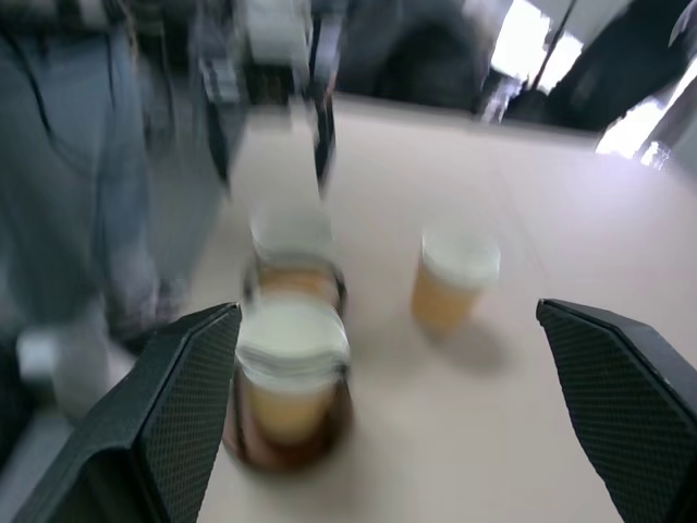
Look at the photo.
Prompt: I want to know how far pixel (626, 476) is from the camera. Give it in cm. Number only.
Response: 7.4

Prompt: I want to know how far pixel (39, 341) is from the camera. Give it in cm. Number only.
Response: 46.3

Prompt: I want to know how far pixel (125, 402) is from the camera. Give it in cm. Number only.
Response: 6.2

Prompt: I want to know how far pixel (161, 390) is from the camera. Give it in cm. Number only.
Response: 6.4

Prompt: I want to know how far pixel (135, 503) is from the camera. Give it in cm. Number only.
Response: 6.0

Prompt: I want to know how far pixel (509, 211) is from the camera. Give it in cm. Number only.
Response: 60.1

